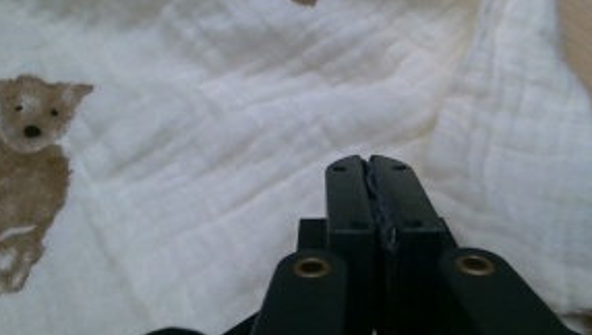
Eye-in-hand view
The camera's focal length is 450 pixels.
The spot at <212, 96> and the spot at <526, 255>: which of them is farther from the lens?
The spot at <212, 96>
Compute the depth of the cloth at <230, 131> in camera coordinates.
Approx. 0.157 m
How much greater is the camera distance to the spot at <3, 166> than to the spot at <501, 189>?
Approx. 0.039 m
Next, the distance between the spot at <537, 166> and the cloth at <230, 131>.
Approx. 0.098 m
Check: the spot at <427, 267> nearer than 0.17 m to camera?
Yes
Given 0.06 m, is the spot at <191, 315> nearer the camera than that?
No
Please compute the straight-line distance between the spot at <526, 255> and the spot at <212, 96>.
Approx. 0.115 m
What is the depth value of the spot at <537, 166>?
Approx. 0.126 m
